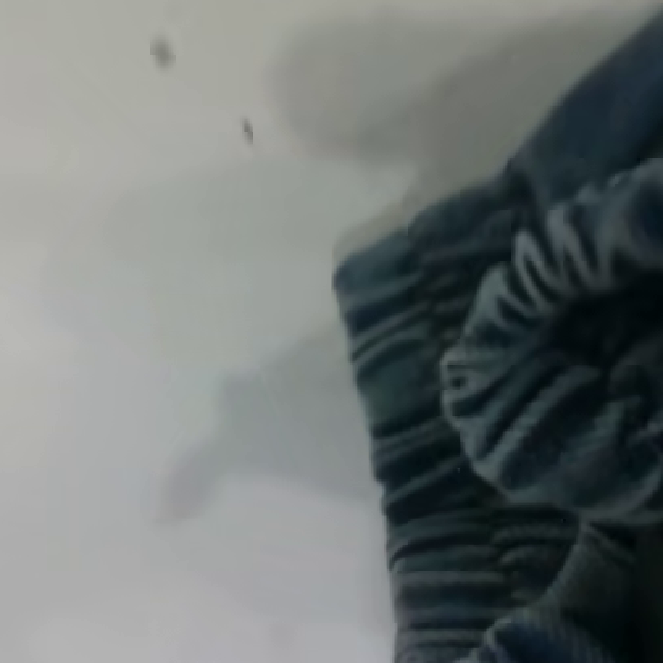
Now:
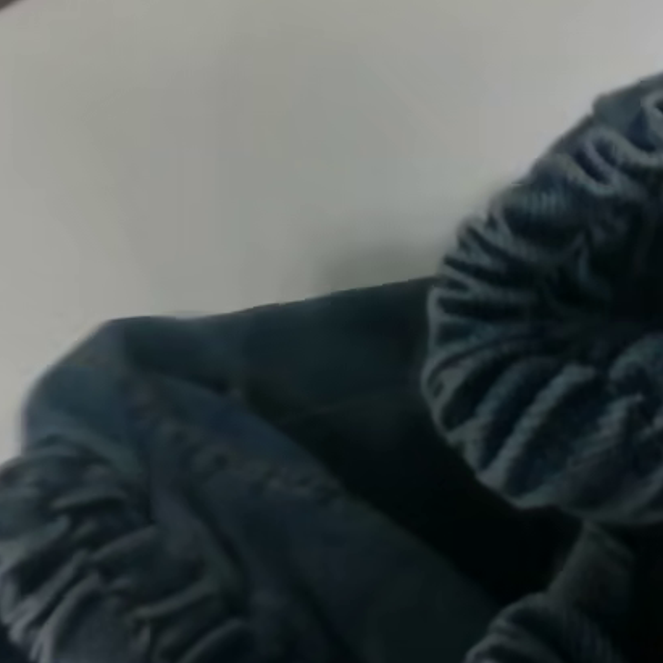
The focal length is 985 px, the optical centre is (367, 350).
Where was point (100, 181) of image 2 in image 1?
out of view
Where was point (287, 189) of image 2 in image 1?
out of view
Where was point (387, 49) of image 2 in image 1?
out of view
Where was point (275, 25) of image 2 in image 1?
out of view
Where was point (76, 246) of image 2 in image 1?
out of view
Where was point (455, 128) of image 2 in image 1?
out of view
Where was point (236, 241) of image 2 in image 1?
out of view
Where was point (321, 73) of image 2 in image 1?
out of view
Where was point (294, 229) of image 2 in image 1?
out of view
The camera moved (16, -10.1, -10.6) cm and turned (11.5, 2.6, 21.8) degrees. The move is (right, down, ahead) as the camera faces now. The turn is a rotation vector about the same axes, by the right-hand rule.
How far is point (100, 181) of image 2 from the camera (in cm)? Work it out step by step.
Match in image 1: out of view, so can't triangulate
Depth ≈ 42.0 cm
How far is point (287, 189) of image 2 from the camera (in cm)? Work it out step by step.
Match in image 1: out of view, so can't triangulate
Depth ≈ 41.0 cm
